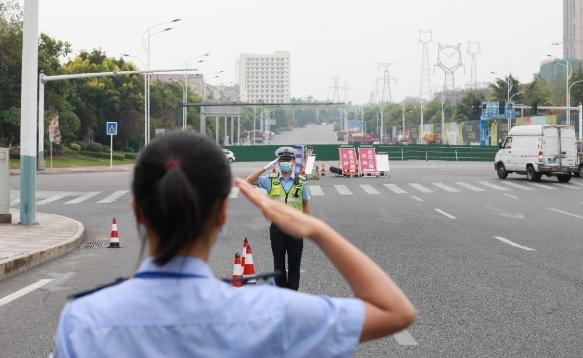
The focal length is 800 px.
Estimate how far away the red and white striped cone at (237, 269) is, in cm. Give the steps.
Edges: (237, 252), (237, 287)
Real size ≈ 39.1 cm
Size in pixels = 287 - 252 = 35 px
Distance = focal length · real size / size in pixels = 800 · 39.1 / 35 = 893.7 cm
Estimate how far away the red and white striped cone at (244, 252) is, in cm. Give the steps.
Edges: (247, 238), (241, 264)
Real size ≈ 31.4 cm
Size in pixels = √((247 - 241)² + (264 - 238)²) = 27 px
Distance = focal length · real size / size in pixels = 800 · 31.4 / 27 = 930.4 cm
